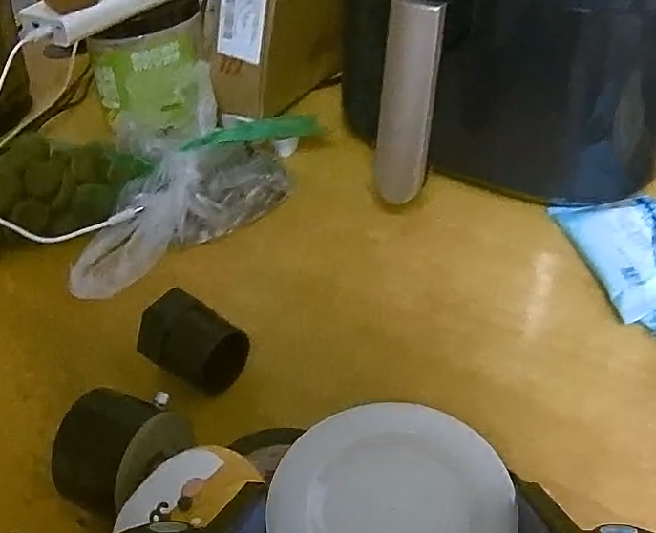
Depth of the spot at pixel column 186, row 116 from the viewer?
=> 55.2 centimeters
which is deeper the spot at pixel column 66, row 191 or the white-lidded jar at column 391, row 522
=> the spot at pixel column 66, row 191
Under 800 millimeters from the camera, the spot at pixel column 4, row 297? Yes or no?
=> yes
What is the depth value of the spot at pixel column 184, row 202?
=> 48.2 centimeters
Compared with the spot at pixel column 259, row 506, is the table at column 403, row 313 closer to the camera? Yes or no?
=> no
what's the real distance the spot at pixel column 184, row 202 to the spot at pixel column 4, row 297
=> 14.0 centimeters
